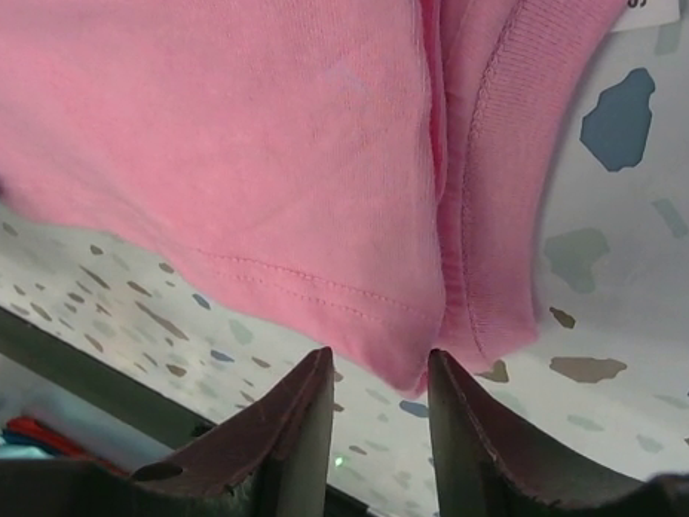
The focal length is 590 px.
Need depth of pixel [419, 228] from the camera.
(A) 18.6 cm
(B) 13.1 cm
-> B
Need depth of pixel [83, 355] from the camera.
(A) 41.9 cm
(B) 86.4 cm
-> A
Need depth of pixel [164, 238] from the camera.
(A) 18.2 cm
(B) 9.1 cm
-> A
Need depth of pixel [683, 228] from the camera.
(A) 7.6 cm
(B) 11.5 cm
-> B
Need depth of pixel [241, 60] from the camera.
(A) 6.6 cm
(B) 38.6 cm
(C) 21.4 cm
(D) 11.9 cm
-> D
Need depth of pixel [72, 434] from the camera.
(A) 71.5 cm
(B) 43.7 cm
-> A
